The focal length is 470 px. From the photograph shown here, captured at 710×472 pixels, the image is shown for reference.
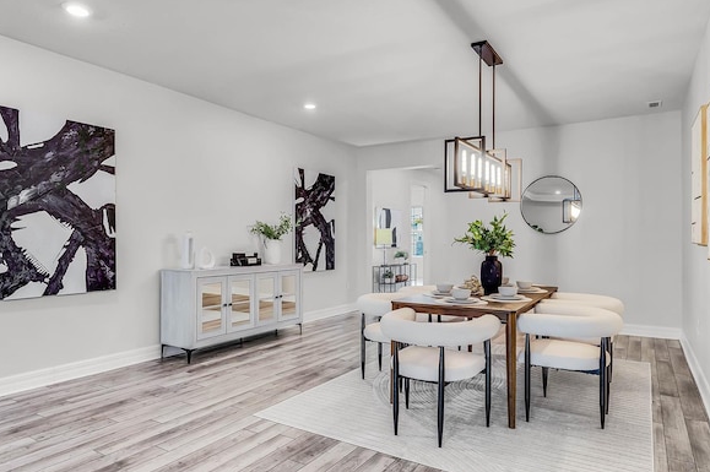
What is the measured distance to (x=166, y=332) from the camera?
4.46 m

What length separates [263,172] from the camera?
5.71m

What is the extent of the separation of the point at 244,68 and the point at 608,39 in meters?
2.81

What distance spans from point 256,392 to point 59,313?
1.72 meters

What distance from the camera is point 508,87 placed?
443cm

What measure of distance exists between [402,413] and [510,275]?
367cm

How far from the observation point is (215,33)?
3325 mm

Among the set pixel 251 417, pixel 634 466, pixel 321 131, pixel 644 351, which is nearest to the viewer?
pixel 634 466

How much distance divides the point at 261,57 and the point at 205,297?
7.19 ft

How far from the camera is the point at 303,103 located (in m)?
5.02

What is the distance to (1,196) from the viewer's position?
341 centimetres

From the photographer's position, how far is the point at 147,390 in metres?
3.57

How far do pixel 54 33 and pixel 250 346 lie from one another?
3196 mm

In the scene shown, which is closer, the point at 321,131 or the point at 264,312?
the point at 264,312

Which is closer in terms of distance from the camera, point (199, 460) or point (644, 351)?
point (199, 460)

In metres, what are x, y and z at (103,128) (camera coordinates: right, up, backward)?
(-2.13, 0.92, -4.06)

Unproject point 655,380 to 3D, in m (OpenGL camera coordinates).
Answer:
(2.39, -1.15, -3.71)

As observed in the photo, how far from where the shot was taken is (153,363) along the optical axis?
4327mm

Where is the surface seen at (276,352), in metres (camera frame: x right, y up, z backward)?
(-0.78, -1.15, -4.70)

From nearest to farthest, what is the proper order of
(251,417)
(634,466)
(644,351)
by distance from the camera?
(634,466), (251,417), (644,351)

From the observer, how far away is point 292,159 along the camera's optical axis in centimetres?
616

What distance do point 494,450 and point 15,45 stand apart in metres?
4.24

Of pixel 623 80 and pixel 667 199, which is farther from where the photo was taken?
pixel 667 199
